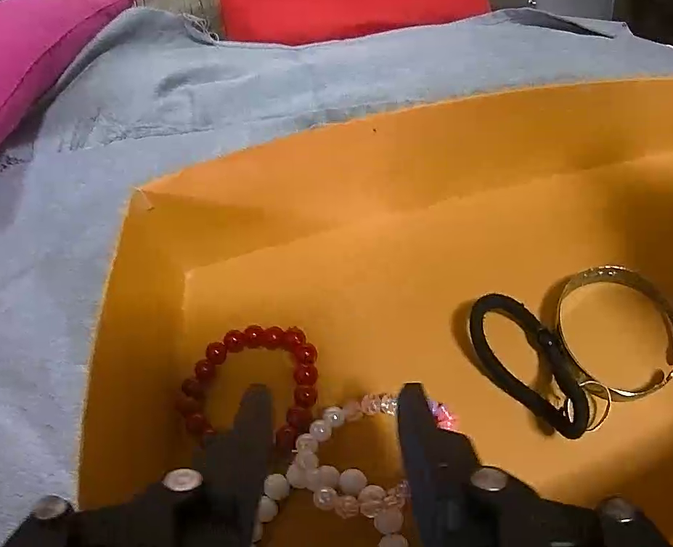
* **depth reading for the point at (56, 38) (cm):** 34.6
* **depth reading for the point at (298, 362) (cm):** 17.9
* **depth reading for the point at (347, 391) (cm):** 17.2
